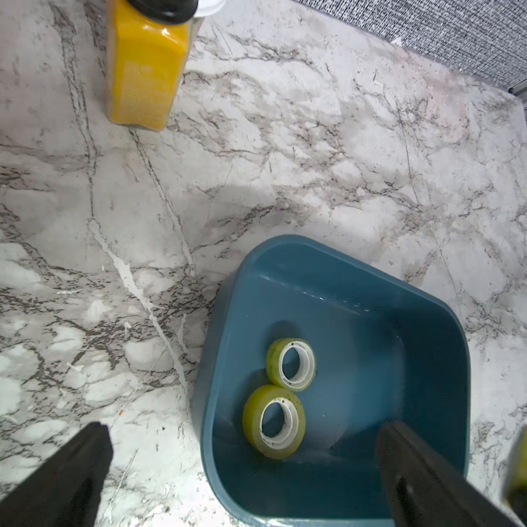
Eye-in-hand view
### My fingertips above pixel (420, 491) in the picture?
Yes

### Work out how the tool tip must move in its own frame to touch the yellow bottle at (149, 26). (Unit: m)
Left: 0.045 metres; up: 0.122 metres; forward: 0.120 metres

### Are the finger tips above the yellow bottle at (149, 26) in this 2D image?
No

